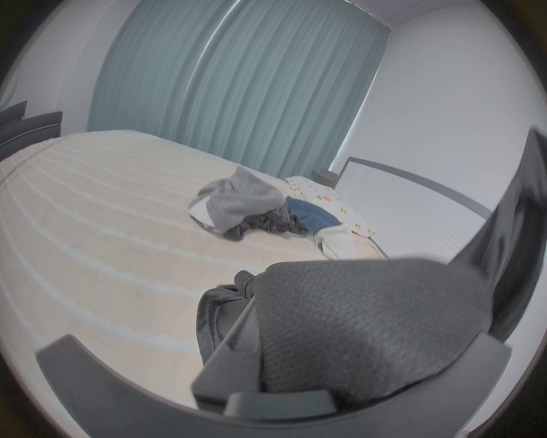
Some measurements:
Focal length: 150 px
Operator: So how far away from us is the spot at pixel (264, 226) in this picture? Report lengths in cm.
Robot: 41.8 centimeters
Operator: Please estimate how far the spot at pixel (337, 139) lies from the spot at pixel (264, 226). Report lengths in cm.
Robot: 151.6 centimeters
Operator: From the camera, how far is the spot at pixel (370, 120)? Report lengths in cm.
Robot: 102.6 centimeters
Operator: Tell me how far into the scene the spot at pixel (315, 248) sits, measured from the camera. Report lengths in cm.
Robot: 46.4 centimeters
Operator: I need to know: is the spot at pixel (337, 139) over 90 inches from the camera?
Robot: No
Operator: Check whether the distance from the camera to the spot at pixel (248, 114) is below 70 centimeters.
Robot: No
